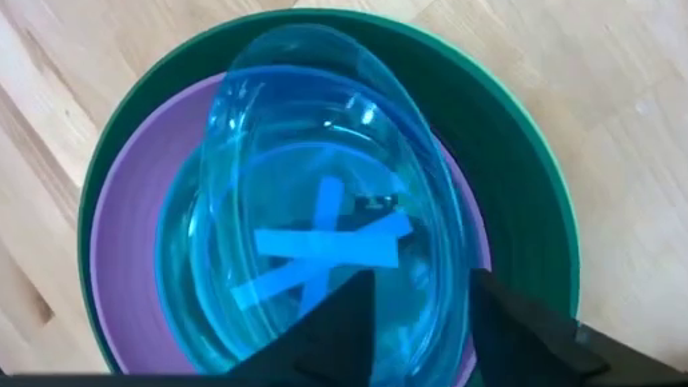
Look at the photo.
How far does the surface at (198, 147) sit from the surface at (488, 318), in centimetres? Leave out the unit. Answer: 16.4
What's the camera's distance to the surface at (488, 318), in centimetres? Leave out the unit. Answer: 8.7
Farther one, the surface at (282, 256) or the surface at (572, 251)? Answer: surface at (282, 256)
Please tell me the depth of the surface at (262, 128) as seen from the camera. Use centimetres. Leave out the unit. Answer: 20.1
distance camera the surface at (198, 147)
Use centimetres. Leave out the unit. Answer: 21.0
